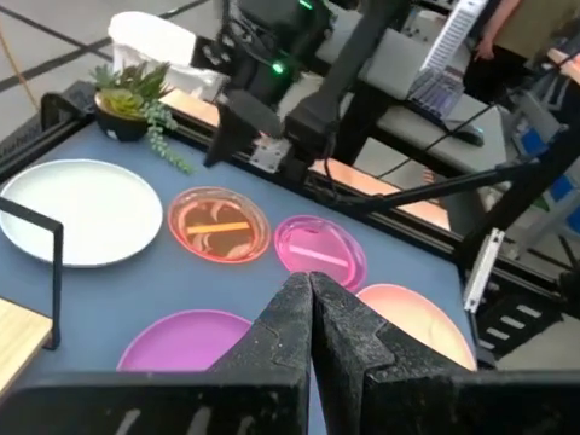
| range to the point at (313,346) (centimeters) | 9 |
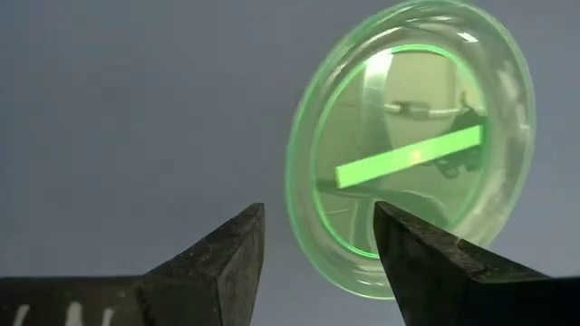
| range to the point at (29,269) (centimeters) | 11 |
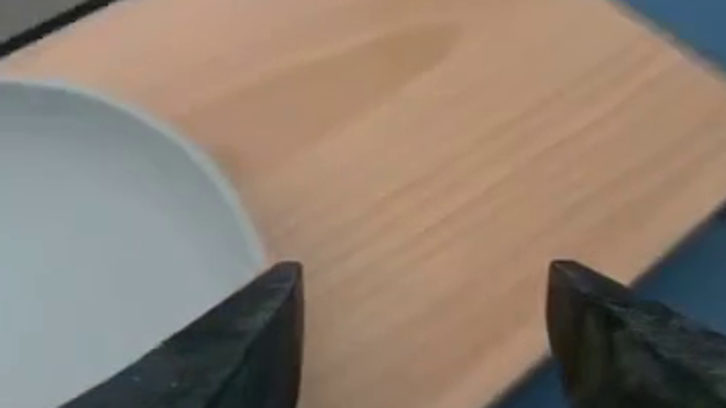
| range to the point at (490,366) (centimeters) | 17 |
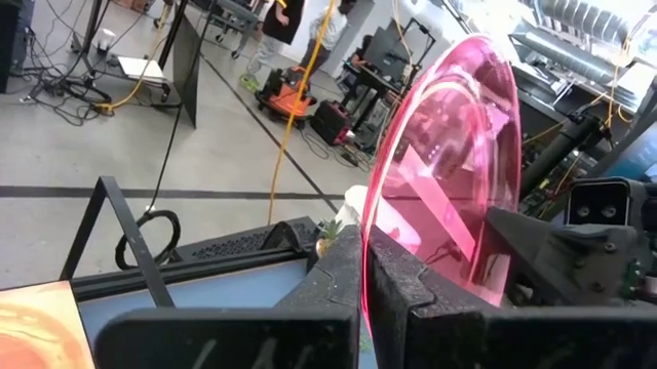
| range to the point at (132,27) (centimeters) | 326 |
